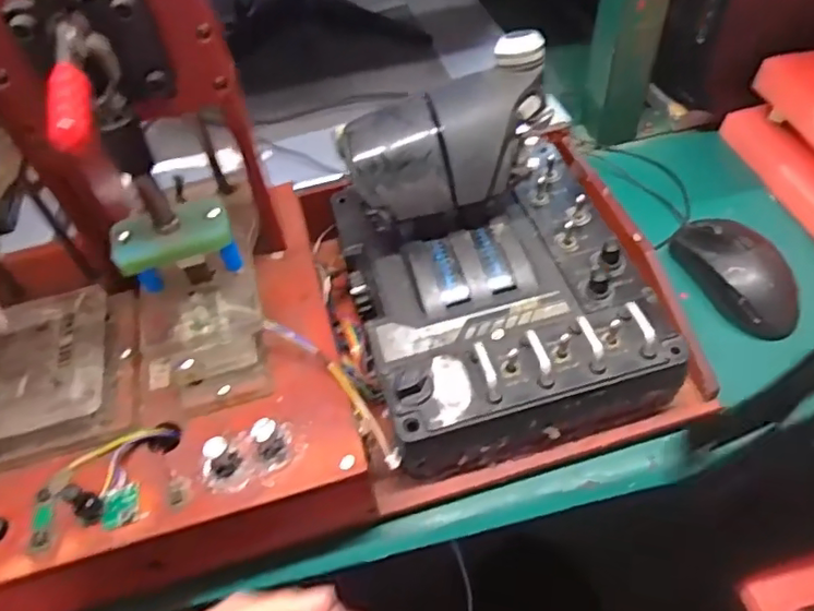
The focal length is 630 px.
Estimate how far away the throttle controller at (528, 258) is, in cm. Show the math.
Endpoints: (502, 36), (624, 423)
Real size ~ 27.1 cm
Size in pixels = sqrt((624 - 502)**2 + (423 - 36)**2) = 406 px
Distance = focal length * real size / size in pixels = 630 * 27.1 / 406 = 42.1 cm
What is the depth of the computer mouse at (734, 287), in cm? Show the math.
Endpoints: (694, 221), (790, 335)
Real size ~ 11.3 cm
Size in pixels = sqrt((790 - 694)**2 + (335 - 221)**2) = 149 px
Distance = focal length * real size / size in pixels = 630 * 11.3 / 149 = 47.8 cm
